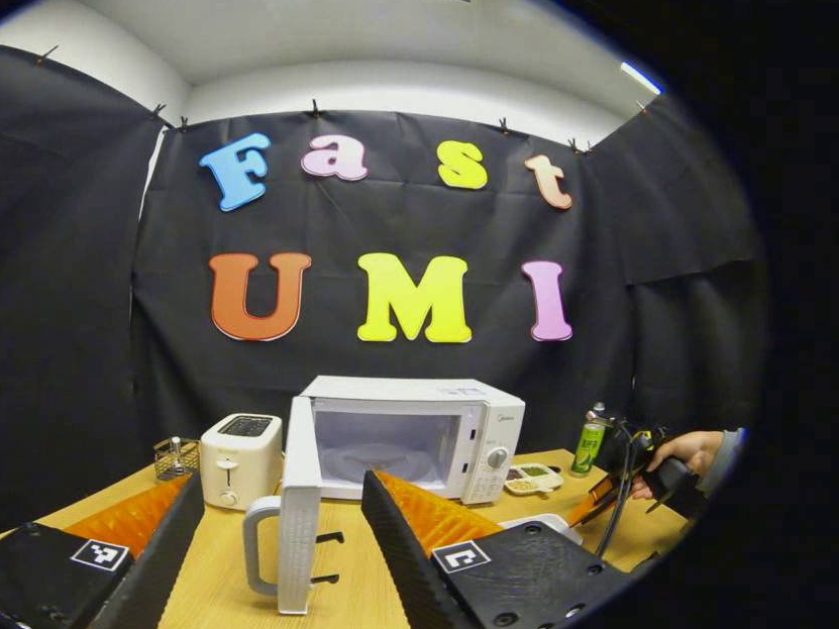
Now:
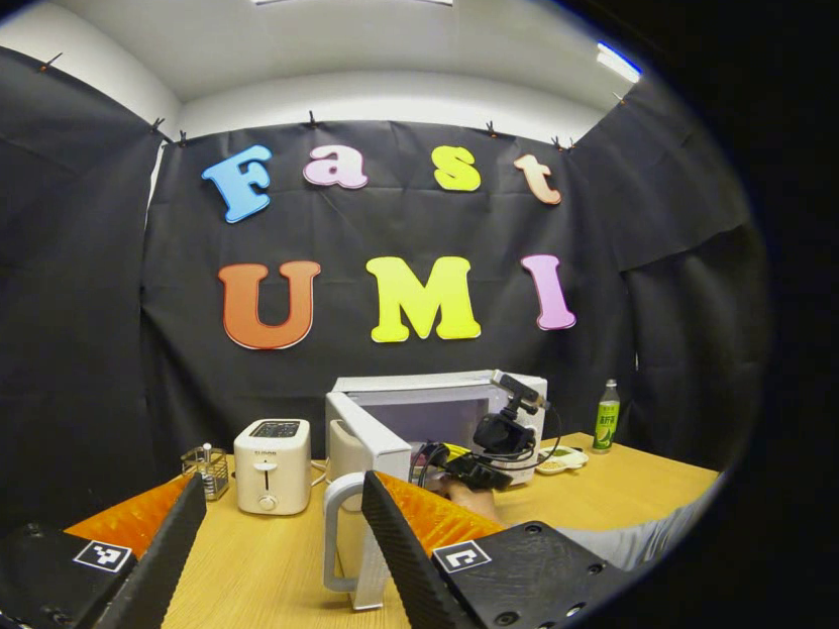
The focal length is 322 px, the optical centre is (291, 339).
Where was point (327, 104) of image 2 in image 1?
[334, 93]
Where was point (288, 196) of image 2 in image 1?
[284, 185]
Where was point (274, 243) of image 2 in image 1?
[266, 233]
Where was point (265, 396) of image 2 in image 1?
[247, 386]
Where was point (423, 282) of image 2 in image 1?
[416, 281]
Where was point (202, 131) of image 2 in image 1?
[204, 117]
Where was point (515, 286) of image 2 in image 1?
[513, 292]
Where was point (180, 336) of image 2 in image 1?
[168, 324]
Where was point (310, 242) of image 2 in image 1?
[303, 234]
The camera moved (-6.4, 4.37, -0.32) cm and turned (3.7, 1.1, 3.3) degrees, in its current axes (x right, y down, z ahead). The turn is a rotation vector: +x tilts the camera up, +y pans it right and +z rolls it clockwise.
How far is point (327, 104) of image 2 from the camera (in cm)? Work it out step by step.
Match in image 1: (334, 93)
Lens distortion: too large to triangulate
Depth ≈ 111.8 cm
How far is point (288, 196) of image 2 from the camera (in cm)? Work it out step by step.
Match in image 1: (284, 185)
Lens distortion: too large to triangulate
Depth ≈ 106.8 cm
